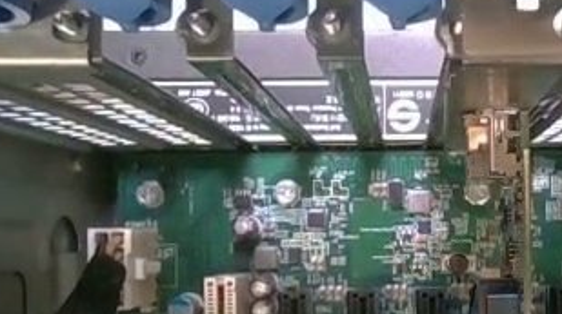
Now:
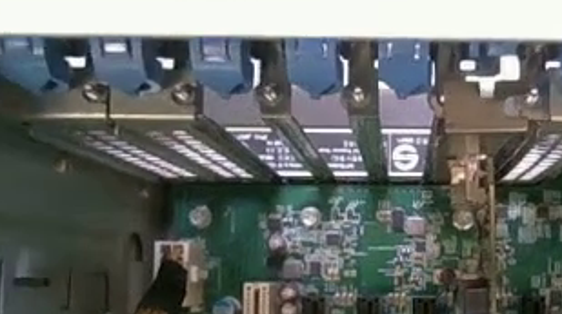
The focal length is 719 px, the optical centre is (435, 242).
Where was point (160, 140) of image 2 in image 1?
[62, 98]
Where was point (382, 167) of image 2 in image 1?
[375, 129]
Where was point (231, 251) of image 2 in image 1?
[190, 236]
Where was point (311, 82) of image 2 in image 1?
[258, 3]
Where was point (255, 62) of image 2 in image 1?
out of view
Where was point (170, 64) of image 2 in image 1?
out of view
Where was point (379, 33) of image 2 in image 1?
out of view
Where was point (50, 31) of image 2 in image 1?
out of view
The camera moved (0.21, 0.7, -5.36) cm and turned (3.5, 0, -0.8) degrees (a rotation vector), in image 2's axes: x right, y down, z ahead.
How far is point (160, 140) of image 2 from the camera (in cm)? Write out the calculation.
Match in image 1: (62, 98)
Lens distortion: small
With the camera's turn undone = (62, 98) rotated by (-3.5, 0, 0.8) degrees = (68, 138)
Parallax in x = 68 - 160 = -92 px
Pixels from centre = 68 - 435 = -367 px
Depth = (focal length × move right - pixels from centre × move ahead) / parallax = (719 × 0.21 - (-367) × (-5.36)) / (-92) = (150.99 - 1967.12) / (-92) = -1816.13 / (-92) = 19.7 cm
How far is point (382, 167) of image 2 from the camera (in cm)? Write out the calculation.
Match in image 1: (375, 129)
Lens distortion: small
With the camera's turn undone = (375, 129) rotated by (-3.5, 0, 0.8) degrees = (377, 173)
Parallax in y = 173 - 167 = 6 px, too small to triangulate
Depth by eye ≈ 24.5 cm
